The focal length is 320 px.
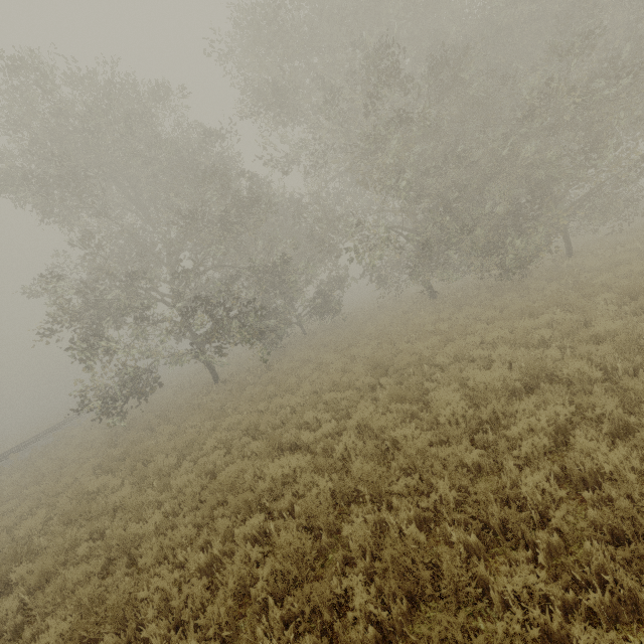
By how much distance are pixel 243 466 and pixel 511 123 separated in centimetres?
1706

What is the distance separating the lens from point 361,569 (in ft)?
13.0

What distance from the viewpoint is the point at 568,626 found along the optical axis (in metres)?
2.65

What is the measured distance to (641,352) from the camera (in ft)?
20.5

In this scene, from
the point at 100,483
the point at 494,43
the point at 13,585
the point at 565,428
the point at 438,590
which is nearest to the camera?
the point at 438,590

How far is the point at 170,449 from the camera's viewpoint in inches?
439

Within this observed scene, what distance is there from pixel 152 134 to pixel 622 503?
67.9 feet

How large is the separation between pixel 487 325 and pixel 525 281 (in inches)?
203

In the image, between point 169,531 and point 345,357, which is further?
point 345,357

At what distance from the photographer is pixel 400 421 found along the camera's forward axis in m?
7.40

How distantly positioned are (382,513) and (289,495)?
6.10 ft

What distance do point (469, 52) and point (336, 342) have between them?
1362 centimetres

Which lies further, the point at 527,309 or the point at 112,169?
the point at 112,169

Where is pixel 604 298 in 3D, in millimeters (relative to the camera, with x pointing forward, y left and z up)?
(9922, -8697, 729)

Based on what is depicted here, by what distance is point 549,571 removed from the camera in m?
3.36

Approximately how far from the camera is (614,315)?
8312 millimetres

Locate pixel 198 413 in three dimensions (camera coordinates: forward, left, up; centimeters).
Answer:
(1402, 537, -397)

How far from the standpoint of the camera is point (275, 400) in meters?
11.1

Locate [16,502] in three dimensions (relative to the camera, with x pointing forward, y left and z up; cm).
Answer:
(1221, 1158, -685)

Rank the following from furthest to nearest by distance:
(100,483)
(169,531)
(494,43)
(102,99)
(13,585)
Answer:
(102,99), (494,43), (100,483), (13,585), (169,531)

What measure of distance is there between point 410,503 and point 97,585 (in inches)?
227

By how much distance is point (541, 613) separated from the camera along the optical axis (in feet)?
10.2

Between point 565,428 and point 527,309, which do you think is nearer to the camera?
point 565,428
